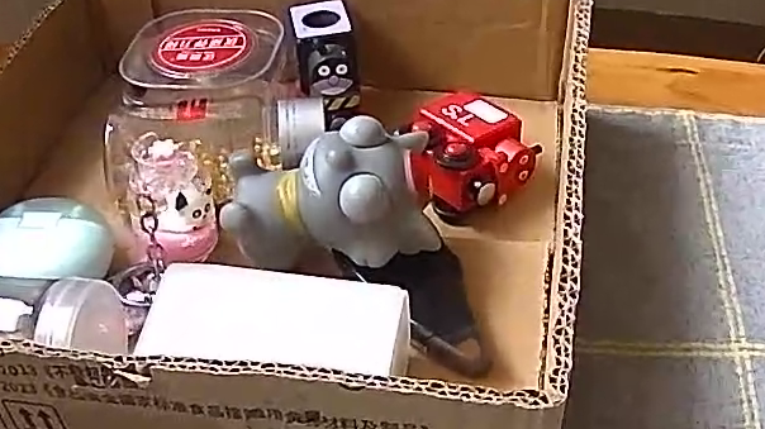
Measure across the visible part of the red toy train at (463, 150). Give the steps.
True span ≈ 5.4 cm
Opposite edges: (420, 108), (510, 197)
Apparent span = sqrt((510 - 420)^2 + (197 - 108)^2) = 127 px
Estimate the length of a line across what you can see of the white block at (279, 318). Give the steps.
True span ≈ 8.6 cm
Opposite edges: (150, 308), (408, 328)
Apparent span = sqrt((408 - 150)^2 + (328 - 308)^2) = 259 px
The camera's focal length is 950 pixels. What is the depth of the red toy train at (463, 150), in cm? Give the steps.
Distance = focal length * true span / apparent span = 950 * 5.4 / 127 = 40.4 cm
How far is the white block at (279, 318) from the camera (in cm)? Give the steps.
Distance = focal length * true span / apparent span = 950 * 8.6 / 259 = 31.5 cm
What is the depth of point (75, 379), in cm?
26.2
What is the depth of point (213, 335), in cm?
29.3
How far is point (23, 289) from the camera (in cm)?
32.7
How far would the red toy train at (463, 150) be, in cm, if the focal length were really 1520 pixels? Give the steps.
Distance = focal length * true span / apparent span = 1520 * 5.4 / 127 = 64.6 cm
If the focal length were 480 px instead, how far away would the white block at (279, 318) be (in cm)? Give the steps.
Distance = focal length * true span / apparent span = 480 * 8.6 / 259 = 15.9 cm
